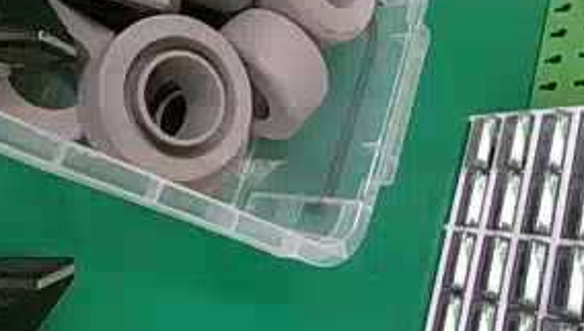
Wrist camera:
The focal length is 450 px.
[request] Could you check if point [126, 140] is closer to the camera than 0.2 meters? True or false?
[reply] false
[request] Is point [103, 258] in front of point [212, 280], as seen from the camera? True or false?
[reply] true
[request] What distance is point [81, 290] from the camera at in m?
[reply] approximately 0.319 meters
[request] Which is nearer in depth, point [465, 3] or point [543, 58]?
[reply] point [465, 3]
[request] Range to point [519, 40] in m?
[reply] approximately 0.728 meters
